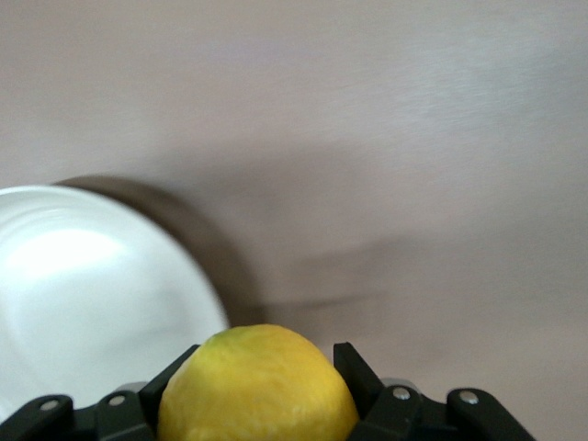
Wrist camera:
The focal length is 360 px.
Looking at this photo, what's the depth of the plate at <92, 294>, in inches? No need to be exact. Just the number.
9
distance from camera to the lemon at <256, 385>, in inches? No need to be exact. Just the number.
4
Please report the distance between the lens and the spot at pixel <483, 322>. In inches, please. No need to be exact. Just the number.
8
